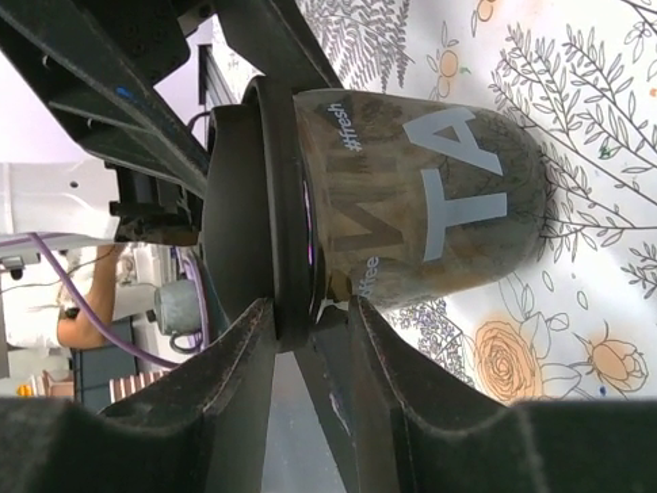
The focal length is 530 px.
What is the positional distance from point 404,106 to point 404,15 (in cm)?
11.2

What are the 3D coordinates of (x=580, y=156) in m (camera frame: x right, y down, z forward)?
(0.080, -0.029, 0.169)

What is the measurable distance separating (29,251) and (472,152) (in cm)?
83.5

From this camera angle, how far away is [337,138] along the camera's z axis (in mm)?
145

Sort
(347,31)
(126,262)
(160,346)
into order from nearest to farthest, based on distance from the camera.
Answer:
(347,31) < (126,262) < (160,346)

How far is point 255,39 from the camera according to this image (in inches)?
7.68

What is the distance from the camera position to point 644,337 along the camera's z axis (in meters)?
0.156

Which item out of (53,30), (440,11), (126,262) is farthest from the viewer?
(126,262)

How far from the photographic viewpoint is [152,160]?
0.636 ft

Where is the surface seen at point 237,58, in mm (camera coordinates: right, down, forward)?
(-101, -209, 585)

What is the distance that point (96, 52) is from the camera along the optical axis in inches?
6.05

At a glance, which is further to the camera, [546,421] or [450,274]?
[450,274]

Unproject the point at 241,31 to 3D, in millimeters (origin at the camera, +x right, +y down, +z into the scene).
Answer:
(-33, -82, 201)

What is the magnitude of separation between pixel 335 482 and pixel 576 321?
322 mm

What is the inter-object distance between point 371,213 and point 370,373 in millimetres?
62

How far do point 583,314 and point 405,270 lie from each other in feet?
0.219

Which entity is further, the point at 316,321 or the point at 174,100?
the point at 174,100

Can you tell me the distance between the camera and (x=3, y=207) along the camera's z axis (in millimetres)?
430

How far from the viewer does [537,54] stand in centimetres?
18.0

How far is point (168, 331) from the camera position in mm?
888

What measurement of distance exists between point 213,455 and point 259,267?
80 mm

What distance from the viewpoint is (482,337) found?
0.753 ft

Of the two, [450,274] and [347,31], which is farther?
[347,31]
